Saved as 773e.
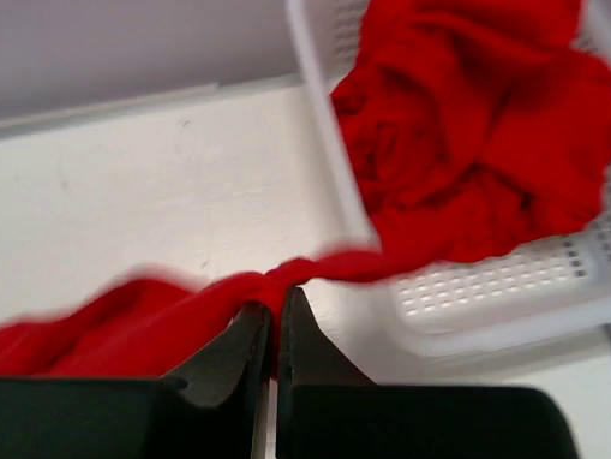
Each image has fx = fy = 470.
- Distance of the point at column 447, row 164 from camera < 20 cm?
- No
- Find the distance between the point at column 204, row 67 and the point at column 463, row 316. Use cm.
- 35.3 cm
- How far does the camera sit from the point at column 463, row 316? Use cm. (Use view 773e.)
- 40.2 cm
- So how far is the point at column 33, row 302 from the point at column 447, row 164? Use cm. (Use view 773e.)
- 37.7 cm
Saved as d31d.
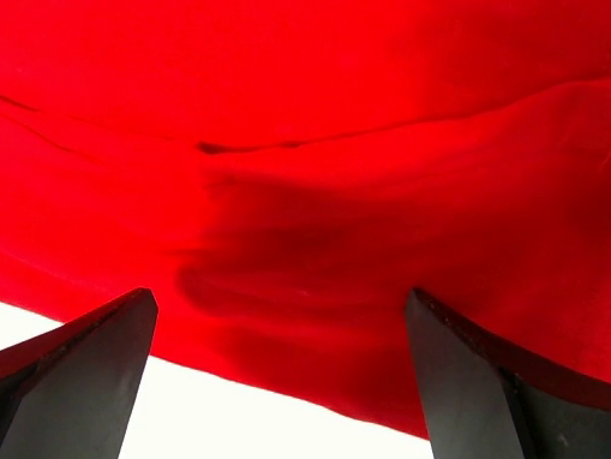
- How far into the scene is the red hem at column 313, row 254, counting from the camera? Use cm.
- 15.2 cm
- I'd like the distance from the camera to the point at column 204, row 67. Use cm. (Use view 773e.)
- 49.2 cm
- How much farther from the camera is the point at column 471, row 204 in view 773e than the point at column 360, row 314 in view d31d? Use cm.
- 24.6 cm
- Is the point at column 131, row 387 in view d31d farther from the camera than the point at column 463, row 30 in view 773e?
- No
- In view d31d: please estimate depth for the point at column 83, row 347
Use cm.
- 9.8 cm
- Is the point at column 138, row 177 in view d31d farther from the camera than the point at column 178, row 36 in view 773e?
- No
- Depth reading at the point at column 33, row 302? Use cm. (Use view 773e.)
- 40.6 cm
